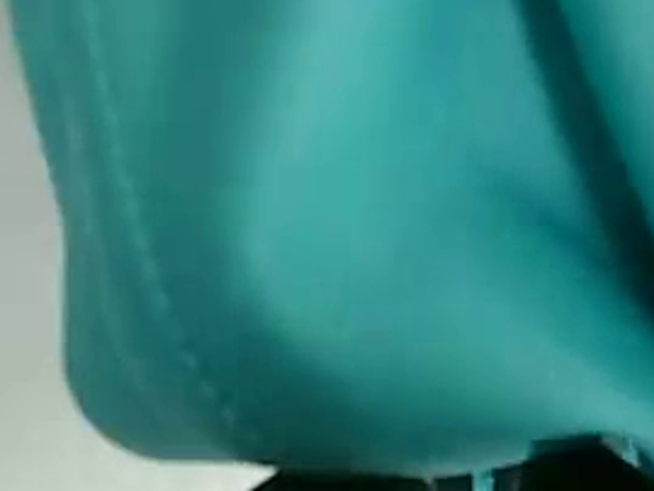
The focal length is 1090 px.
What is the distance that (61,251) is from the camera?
0.121m

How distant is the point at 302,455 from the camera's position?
0.108 m

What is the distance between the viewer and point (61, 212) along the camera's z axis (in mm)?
117

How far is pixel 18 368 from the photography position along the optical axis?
131mm

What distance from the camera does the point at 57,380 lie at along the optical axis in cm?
13.0

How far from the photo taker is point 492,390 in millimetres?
101

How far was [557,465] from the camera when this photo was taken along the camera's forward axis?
0.113 m

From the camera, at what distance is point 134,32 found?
103 millimetres
